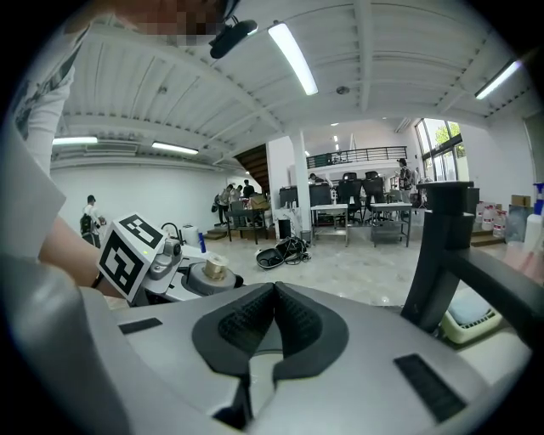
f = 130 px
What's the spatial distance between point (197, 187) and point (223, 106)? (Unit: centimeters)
341.7

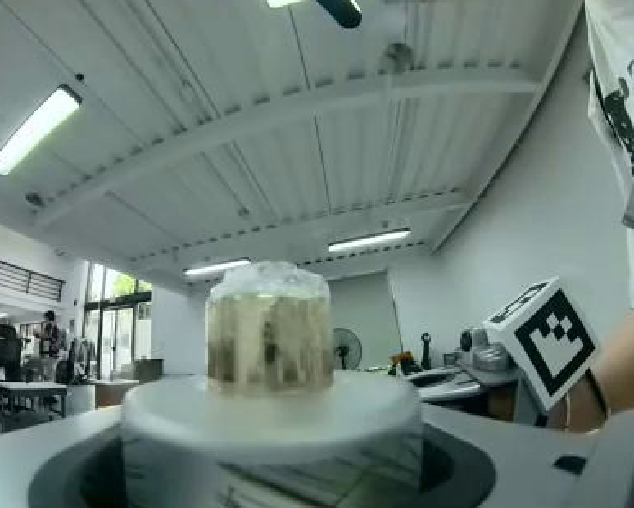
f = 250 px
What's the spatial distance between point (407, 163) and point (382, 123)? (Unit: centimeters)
75.7

